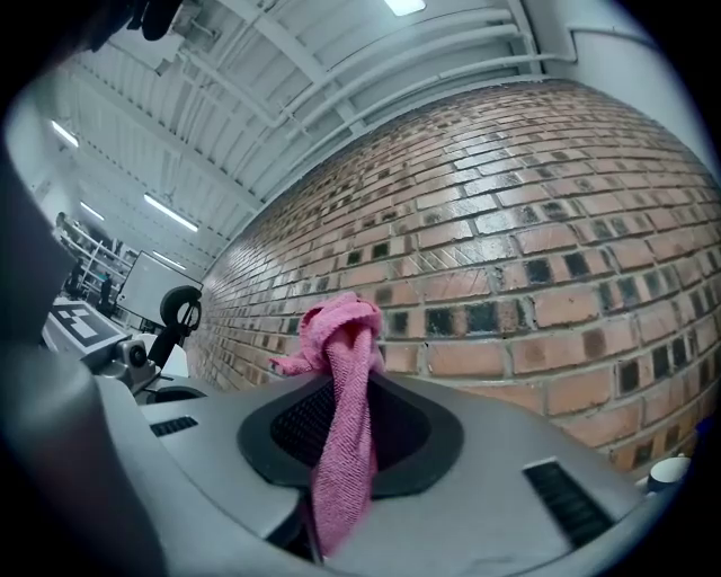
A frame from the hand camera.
Find the distance between point (444, 255) and the camera. Use a full sentence.
Answer: From the viewpoint of this photo, point (444, 255) is 0.306 metres away.
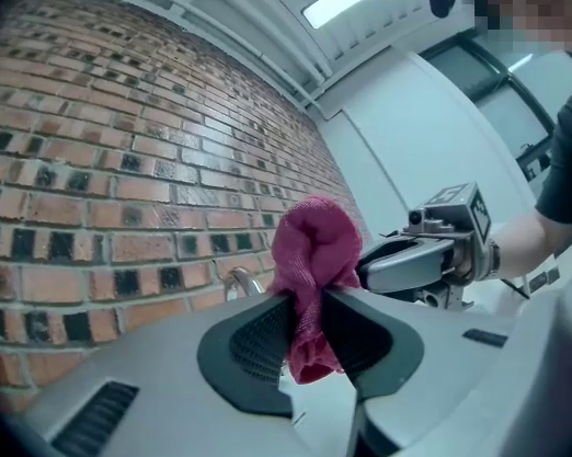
Find the distance between point (445, 207) and the camera. Use a full sentence.
Answer: From the viewpoint of this photo, point (445, 207) is 0.135 metres away.
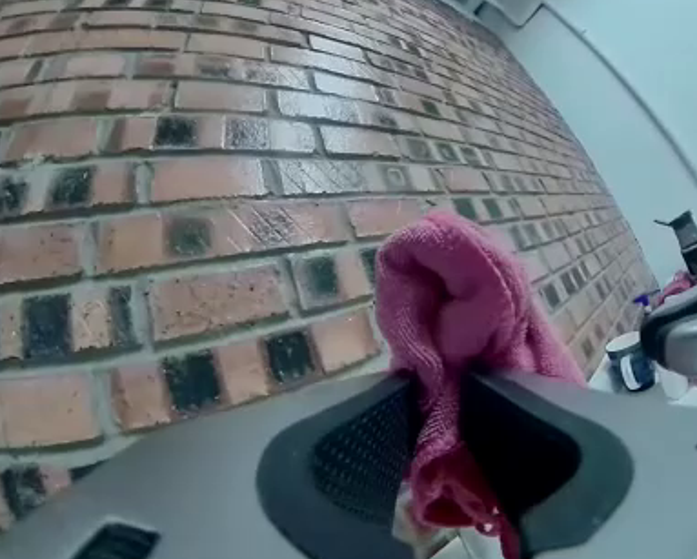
Find the distance between point (282, 241) and the camera. Use a full sentence.
Answer: From the viewpoint of this photo, point (282, 241) is 0.276 metres away.
